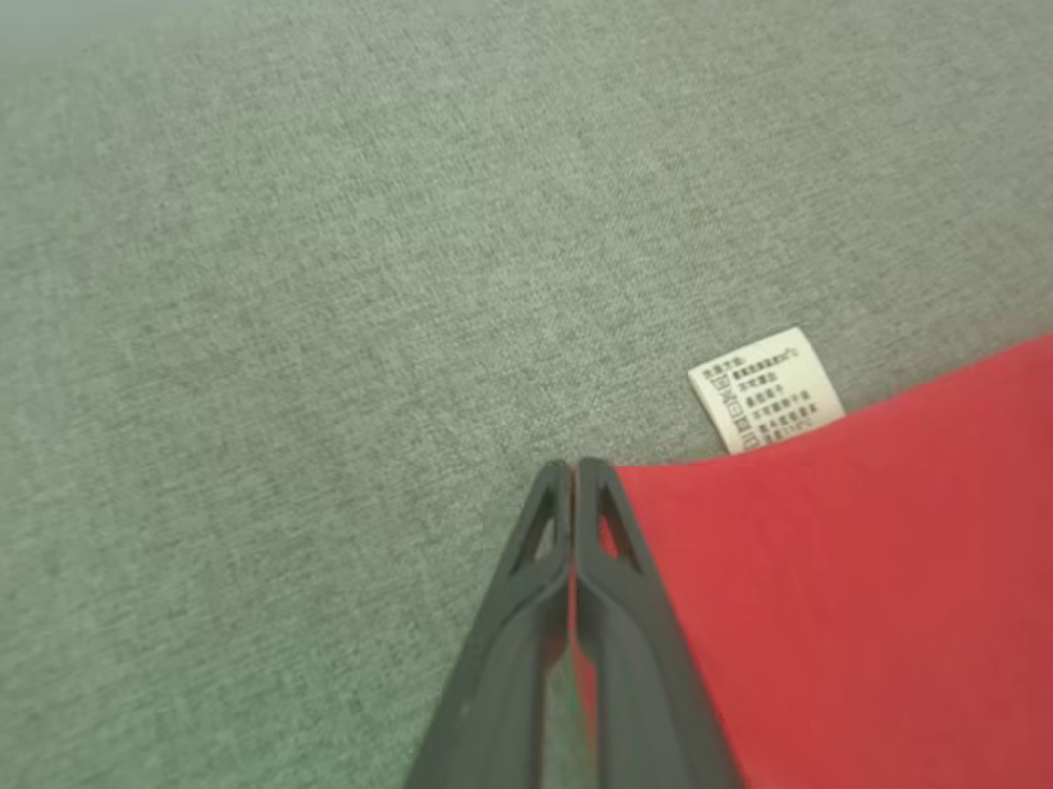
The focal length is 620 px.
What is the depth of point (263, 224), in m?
0.121
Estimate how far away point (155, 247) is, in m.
0.117
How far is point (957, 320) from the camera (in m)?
0.140
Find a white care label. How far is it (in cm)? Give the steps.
Pixel: (761, 386)
Edge pixels: (746, 345), (784, 438)
Size in pixels = √((784 − 746)² + (438 − 345)²) = 100 px
Actual size ≈ 2.1 cm
Distance from the camera = focal length × actual size ÷ size in pixels = 620 × 2.1 ÷ 100 = 13.0 cm
